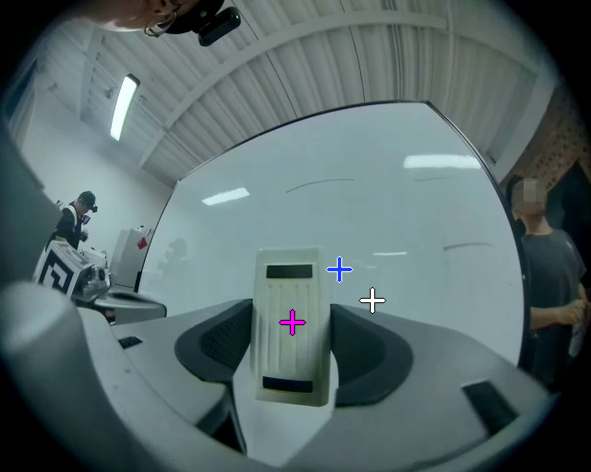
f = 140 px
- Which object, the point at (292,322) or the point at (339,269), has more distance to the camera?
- The point at (339,269)
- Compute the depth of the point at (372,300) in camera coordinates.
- 5 in
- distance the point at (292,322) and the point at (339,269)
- 4 in
